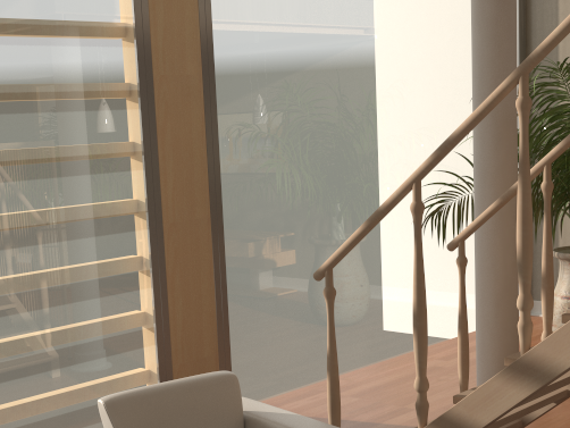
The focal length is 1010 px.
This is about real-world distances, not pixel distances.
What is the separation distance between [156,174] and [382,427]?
1.85 m

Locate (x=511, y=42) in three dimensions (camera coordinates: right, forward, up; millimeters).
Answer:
(1021, 4696, 770)

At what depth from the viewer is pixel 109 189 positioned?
522 cm

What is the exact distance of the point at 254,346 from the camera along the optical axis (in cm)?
608

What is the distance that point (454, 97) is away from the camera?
298 inches

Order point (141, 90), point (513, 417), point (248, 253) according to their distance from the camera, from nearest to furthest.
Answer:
1. point (513, 417)
2. point (141, 90)
3. point (248, 253)

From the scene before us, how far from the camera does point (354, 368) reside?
22.3 feet

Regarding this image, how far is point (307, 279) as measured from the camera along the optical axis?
6.42m

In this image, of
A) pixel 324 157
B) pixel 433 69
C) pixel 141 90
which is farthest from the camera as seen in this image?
pixel 433 69

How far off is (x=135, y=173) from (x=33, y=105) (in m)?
0.71

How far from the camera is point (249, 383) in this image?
605 cm

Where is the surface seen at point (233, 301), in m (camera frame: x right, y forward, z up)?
(-0.31, 5.93, -0.52)

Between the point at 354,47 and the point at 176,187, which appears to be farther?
the point at 354,47

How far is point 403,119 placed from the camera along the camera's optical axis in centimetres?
712

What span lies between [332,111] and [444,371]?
1.86 m

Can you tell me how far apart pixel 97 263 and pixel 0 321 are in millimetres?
630

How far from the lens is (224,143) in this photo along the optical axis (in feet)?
19.2

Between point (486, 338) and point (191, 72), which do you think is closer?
point (486, 338)

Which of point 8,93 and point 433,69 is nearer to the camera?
point 8,93

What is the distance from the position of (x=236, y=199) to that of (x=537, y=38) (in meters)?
3.45

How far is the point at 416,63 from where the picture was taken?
721 cm

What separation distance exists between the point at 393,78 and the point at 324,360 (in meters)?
1.99

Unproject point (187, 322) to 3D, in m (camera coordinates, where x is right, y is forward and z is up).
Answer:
(-0.55, 5.65, -0.62)
